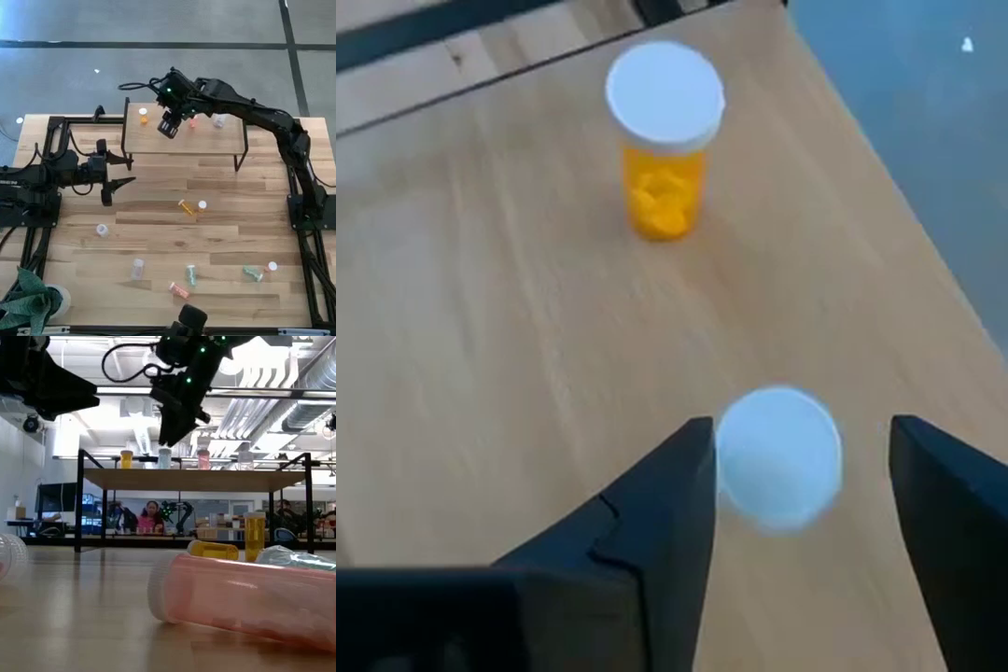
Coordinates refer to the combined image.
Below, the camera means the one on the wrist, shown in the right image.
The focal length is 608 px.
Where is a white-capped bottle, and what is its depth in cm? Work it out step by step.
Location: (780, 457)
Endpoints: (776, 387), (783, 530)
Size in the image = sqrt((783 - 776)^2 + (530 - 387)^2) = 143 px
Physical size: about 2.7 cm
Distance = focal length * physical size / size in the image = 608 * 2.7 / 143 = 11.5 cm
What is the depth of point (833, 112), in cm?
21.3
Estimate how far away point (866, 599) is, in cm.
17.3
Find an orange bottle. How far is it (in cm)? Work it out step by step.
Location: (663, 162)
Endpoints: (624, 148), (714, 131)
Size in the image = sqrt((714 - 624)^2 + (148 - 131)^2) = 92 px
Physical size: about 2.1 cm
Distance = focal length * physical size / size in the image = 608 * 2.1 / 92 = 13.9 cm
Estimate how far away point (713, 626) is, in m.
0.165
